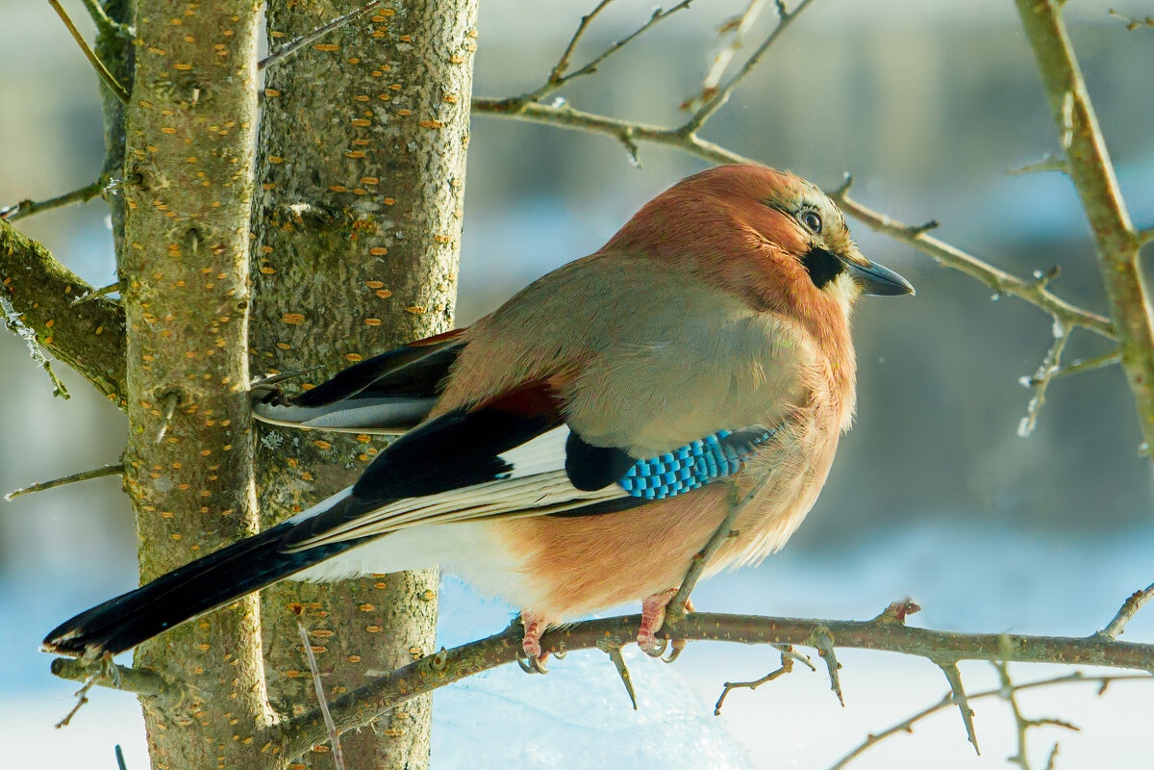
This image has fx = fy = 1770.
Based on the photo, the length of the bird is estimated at 12.2 inches.
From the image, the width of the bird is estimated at 5.0 inches.
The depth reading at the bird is 22.7 inches.
